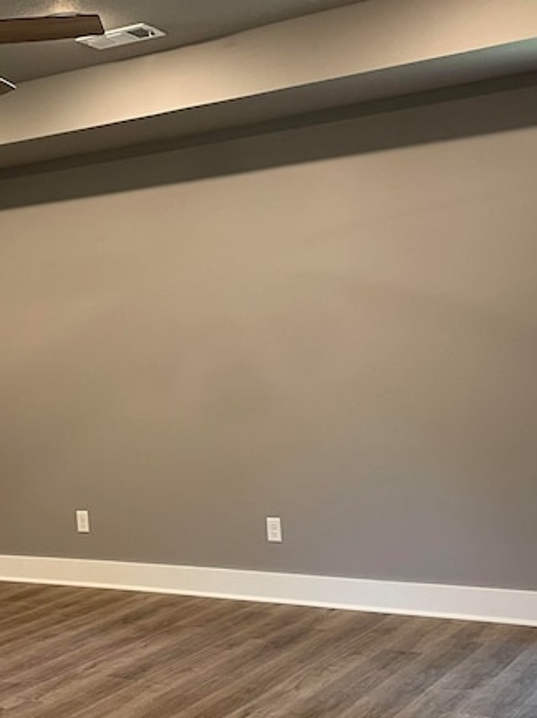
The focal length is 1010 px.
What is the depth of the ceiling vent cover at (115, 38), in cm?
443.4
